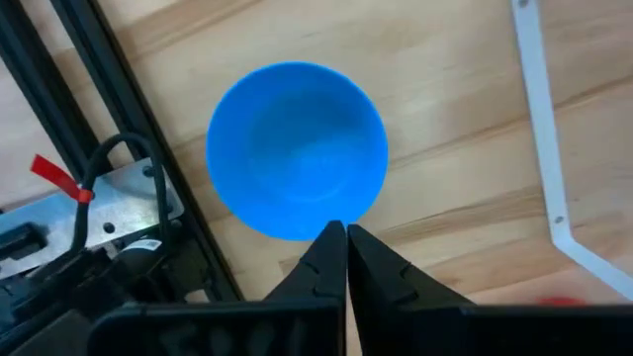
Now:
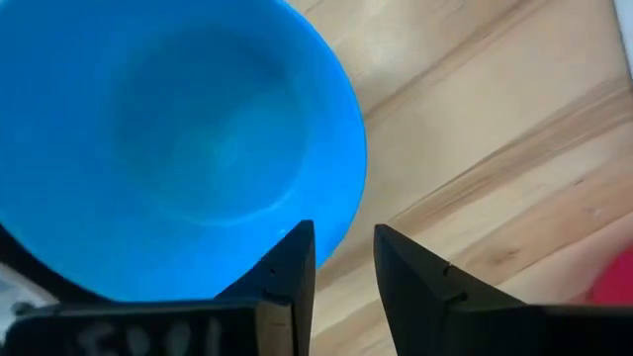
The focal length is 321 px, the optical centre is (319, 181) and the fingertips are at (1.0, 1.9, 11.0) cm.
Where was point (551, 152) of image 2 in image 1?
[492, 219]
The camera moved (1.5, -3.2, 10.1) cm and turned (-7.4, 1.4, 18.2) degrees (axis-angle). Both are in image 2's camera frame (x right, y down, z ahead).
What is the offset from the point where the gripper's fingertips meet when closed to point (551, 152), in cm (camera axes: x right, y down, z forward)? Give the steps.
In image 1: (492, 219)
Lens distortion: small
With the camera's turn undone = (492, 219) rotated by (7.4, -1.4, -18.2) degrees = (479, 124)
Disparity in x = 479 - 551 = -72 px
Pixels from centre = 479 - 319 = 160 px
Depth = (focal length * move right - pixels from centre * move ahead) / disparity = (321 * 1.5 - 160 * 10.1) / (-72) = (481.5 - 1616) / (-72) = -1134.5 / (-72) = 15.8 cm
Right of the camera: about 11.6 cm
Down from the camera: about -1.4 cm
Offset = (right, down, depth) - fingertips = (11.6, -1.4, 15.8) - (1.0, 1.9, 11.0) = (10.6, -3.3, 4.8) cm
Between the fingers? no
